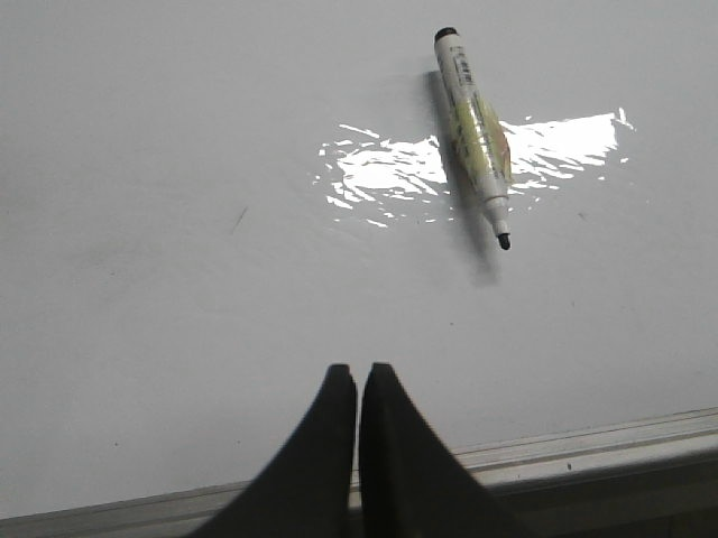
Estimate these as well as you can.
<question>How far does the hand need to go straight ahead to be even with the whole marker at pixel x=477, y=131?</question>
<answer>190 millimetres in the pointing direction.</answer>
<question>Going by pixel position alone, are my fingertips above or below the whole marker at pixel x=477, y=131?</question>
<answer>The fingertips appear below the whole marker at pixel x=477, y=131 in the picture.</answer>
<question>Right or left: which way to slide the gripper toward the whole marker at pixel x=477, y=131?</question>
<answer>I'm going with right.</answer>
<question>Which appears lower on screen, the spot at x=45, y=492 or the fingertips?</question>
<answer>In the photo, the spot at x=45, y=492 appears lower than the fingertips.</answer>
